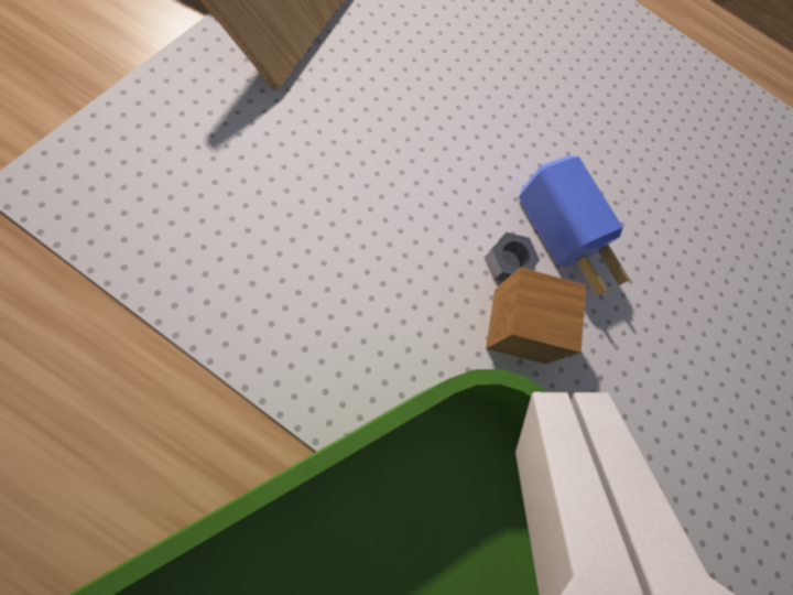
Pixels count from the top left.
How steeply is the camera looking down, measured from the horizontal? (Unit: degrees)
70

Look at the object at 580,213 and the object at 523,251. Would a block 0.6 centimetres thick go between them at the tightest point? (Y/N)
Y

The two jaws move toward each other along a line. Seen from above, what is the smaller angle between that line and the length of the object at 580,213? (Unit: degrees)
64

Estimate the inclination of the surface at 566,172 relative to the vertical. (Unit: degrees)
90

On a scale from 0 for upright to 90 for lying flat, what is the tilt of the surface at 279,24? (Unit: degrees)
44

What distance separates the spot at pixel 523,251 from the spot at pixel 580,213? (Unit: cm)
2.8

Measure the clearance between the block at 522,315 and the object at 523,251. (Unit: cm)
0.4

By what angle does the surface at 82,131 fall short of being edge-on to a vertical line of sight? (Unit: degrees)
90

